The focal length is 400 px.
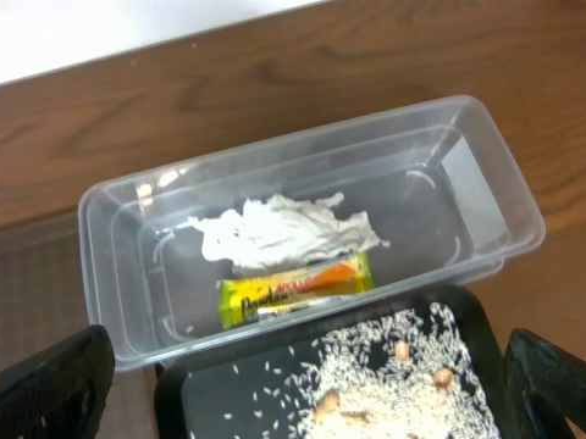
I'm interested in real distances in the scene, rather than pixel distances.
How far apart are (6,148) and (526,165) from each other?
0.55m

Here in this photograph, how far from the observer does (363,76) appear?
0.45 metres

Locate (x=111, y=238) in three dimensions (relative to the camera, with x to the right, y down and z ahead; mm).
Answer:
(-137, 14, 302)

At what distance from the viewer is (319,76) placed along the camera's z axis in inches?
17.79

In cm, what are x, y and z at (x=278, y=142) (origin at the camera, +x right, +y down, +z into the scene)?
(-1.1, -6.1, 31.1)

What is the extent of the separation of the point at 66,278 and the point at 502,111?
0.49m

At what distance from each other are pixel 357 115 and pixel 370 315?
216 mm

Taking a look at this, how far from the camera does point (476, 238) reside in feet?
1.19

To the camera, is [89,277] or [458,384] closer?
[89,277]

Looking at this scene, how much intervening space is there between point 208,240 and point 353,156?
0.15 meters

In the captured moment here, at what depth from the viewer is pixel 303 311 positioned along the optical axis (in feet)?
1.06

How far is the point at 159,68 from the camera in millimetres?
453

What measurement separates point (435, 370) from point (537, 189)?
220 mm

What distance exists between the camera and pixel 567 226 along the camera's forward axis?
15.52 inches

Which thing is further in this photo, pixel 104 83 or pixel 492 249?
pixel 104 83

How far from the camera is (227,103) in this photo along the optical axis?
1.440ft

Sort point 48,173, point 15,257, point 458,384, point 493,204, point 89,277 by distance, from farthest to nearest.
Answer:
point 48,173
point 15,257
point 458,384
point 493,204
point 89,277

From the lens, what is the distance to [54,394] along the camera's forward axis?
0.243 ft

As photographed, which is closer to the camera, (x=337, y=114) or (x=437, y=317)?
(x=437, y=317)

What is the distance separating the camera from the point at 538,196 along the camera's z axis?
40.5cm

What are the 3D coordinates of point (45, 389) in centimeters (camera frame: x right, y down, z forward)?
(-4.4, 3.1, 7.2)

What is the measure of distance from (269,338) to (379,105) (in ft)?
0.90

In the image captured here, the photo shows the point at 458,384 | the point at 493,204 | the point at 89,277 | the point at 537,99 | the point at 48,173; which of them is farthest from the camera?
the point at 537,99
